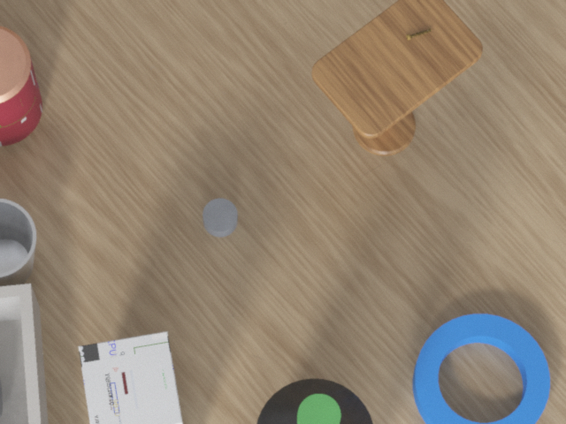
[INFO] distance from camera to the cap at 220,217: 5.5 ft
[INFO] estimated 3D distance, the spot at 30,296 to the cap at 220,217: 0.6 ft
[INFO] the spot at 73,167 to the spot at 55,98 straight line: 0.2 ft
[INFO] distance from camera to the spot at 73,167: 5.6 ft
[INFO] the spot at 55,98 range from camera: 5.7 ft
[INFO] the spot at 519,355 depth from viewpoint: 5.4 ft
